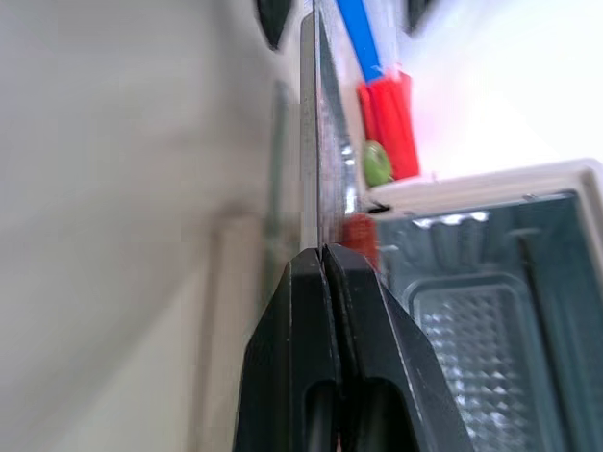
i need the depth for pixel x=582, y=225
10.3 inches
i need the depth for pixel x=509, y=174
11.0 inches
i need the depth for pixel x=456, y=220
12.1 inches
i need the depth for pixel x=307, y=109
4.6 inches
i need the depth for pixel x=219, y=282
6.7 inches
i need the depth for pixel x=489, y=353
15.5 inches
